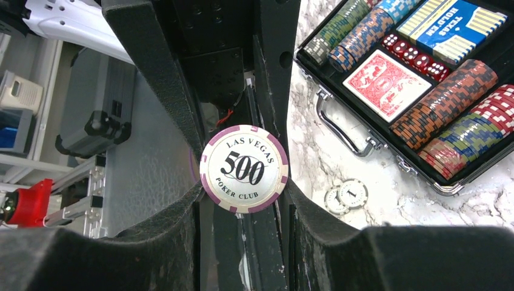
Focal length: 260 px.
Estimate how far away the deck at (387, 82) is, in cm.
32.4
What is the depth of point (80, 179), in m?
0.795
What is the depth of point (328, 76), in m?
0.393
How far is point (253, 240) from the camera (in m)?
0.415
